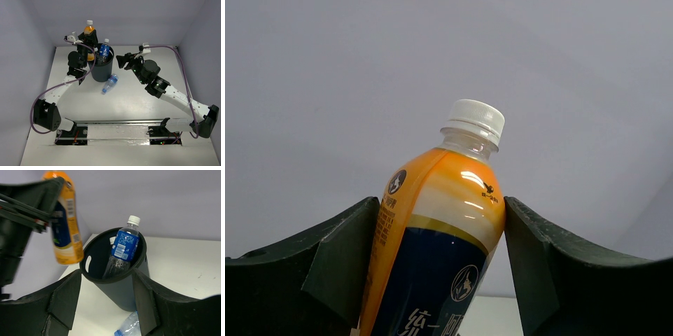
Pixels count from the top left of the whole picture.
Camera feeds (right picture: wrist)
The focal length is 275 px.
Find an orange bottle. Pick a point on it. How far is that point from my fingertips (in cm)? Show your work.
Where the fingertips would meet: at (440, 201), depth ≈ 14.9 cm
Orange bottle: at (435, 209), depth ≈ 10.7 cm
Ahead = object depth - fingertip depth = 10.7 - 14.9 = -4.2 cm
Right of the fingertips ≈ 0.0 cm
Down from the fingertips ≈ -0.2 cm
Straight-line distance = √(ahead² + right² + down²) = √((-4.2)² + 0.0² + (-0.2)²) = 4.2 cm
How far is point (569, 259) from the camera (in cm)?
6.8
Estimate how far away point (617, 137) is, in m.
0.620
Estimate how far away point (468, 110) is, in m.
0.132
